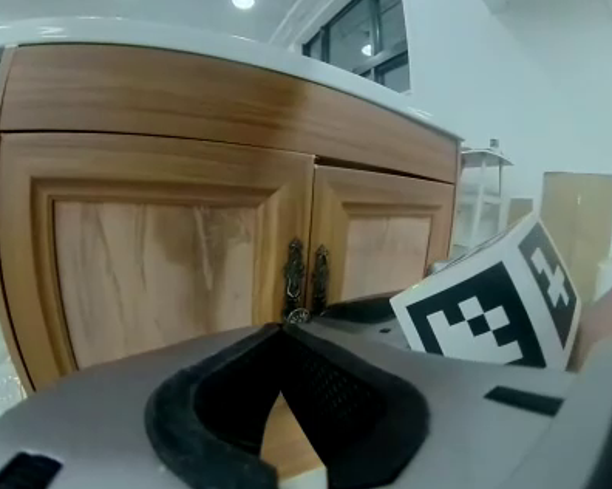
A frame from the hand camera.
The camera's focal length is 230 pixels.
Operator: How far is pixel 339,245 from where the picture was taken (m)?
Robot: About 0.253 m
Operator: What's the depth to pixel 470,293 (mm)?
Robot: About 97 mm
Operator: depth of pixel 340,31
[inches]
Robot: About 147.8 in
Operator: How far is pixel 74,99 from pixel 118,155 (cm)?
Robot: About 5.8 cm
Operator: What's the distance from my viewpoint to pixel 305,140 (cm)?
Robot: About 20.4 cm
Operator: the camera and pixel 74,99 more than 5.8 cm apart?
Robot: Yep
